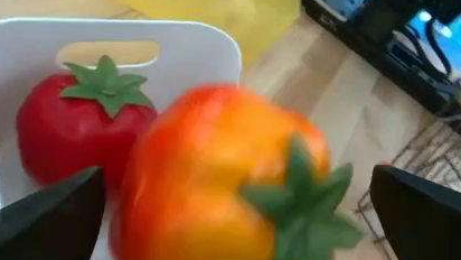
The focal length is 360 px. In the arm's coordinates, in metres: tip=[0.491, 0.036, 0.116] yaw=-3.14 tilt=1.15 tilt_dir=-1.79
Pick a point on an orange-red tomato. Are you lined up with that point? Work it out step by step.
Orange-red tomato: at (225, 213)
Where the gripper would land if lowered vertically: (239, 184)
Offset right in the picture ≈ -0.011 m
Offset up in the picture ≈ -0.018 m
Picture right, in the arm's axes = (cos(yaw), sin(yaw)) = (cos(-3.14), sin(-3.14)) = (-1.000, -0.002)
Picture up, in the arm's axes = (-sin(yaw), cos(yaw)) = (0.002, -1.000)
Move = offset right × picture right + offset up × picture up = -0.011 × (-1.000, -0.002) + (-0.018) × (0.002, -1.000) = (0.011, 0.018) m
Goal = tip + move = (0.491, 0.036) + (0.011, 0.018) = (0.502, 0.054) m
Distance to move = √(0.011² + 0.018²) = 0.021 m
Lined up (within 0.02 m)? 0.021 ≥ 0.02, so no
